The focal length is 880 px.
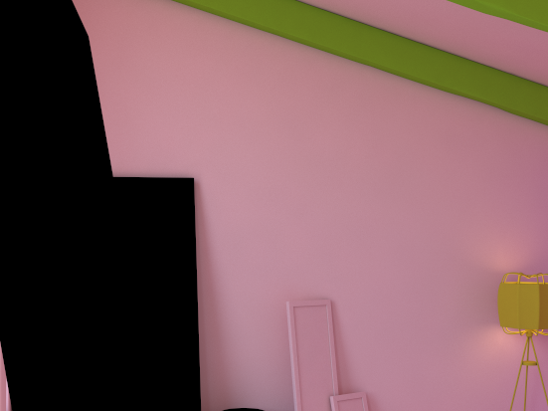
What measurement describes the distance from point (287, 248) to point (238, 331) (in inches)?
29.5

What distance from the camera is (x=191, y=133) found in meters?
6.66

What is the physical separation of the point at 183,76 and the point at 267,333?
6.77 feet

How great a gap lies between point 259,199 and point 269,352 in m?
1.18

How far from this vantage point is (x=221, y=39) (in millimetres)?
6746

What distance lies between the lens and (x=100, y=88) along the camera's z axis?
255 inches

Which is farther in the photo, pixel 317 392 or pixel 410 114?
pixel 410 114

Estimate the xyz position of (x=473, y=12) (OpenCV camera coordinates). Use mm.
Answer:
(1369, -1324, 6182)

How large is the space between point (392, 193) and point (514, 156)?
3.71 feet

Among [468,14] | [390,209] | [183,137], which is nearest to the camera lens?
[468,14]

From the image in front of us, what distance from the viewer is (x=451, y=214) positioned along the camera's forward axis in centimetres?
723

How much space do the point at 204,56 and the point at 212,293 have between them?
5.89 feet

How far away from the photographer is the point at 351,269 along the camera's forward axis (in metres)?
6.98

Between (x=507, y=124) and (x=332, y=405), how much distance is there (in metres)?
2.73

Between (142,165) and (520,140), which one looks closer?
(142,165)

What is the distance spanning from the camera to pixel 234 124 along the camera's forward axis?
675 cm

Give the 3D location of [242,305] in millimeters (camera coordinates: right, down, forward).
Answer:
(-244, 760, 6719)

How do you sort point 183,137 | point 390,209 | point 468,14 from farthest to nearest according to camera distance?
point 390,209
point 183,137
point 468,14

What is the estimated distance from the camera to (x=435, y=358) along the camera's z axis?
23.4 feet

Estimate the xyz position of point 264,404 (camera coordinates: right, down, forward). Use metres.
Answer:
(-0.08, 1.53, 6.74)

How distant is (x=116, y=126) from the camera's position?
21.3 feet

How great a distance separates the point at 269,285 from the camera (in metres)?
6.78

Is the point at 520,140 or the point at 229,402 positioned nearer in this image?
the point at 229,402
